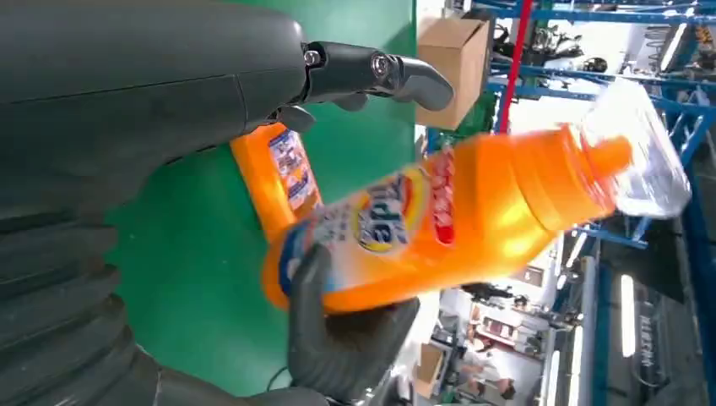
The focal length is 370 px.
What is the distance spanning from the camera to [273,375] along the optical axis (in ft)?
1.973

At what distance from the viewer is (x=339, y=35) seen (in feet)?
1.885
